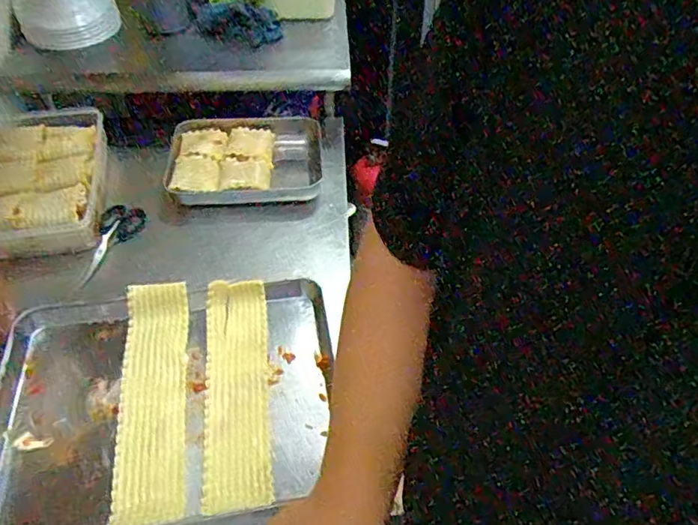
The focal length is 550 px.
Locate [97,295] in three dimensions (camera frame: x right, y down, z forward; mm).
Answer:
(-342, 45, 753)

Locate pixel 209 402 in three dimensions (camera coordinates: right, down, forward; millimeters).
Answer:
(-168, 168, 667)

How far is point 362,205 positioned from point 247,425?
45.2 cm

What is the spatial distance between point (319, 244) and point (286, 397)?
261 millimetres

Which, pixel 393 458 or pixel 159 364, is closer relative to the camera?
pixel 393 458

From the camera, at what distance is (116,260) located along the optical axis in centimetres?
78.7

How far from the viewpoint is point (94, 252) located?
30.96 inches

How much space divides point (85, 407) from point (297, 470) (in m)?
0.264

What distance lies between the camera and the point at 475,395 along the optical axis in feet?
1.351

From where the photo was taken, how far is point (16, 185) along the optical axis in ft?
2.593

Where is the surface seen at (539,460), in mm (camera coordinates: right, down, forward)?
(135, 141, 393)

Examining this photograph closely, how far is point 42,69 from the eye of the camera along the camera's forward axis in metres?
0.961

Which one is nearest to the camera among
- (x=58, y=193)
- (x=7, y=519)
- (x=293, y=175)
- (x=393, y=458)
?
(x=393, y=458)

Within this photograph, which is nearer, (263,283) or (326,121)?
(263,283)

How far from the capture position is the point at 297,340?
0.731 metres

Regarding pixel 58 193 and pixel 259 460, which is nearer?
pixel 259 460

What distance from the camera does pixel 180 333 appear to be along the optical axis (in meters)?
0.719

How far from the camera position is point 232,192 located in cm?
86.9

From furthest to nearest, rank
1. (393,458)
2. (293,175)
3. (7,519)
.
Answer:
(293,175) > (7,519) > (393,458)

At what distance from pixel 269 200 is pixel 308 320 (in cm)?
23.3

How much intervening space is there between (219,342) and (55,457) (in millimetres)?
220

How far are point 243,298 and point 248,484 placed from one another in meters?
0.244

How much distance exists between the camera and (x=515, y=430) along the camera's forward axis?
40.3 cm
